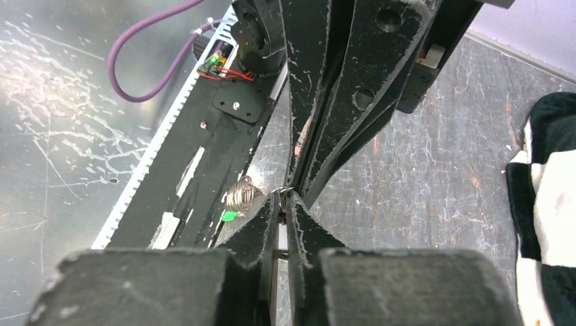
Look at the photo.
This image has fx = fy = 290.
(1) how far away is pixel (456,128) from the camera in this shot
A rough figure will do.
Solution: About 19 in from the camera.
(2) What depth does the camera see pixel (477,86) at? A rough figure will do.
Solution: I'd say 20 in.
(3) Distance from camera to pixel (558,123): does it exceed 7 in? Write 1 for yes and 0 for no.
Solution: 1
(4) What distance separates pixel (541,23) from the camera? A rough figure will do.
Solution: Approximately 22 in.
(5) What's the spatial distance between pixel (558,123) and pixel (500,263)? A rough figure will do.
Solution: Roughly 10 in in a straight line.
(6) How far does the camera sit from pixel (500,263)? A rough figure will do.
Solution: About 17 in from the camera.
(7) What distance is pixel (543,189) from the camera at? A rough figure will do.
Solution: 17 in or so.
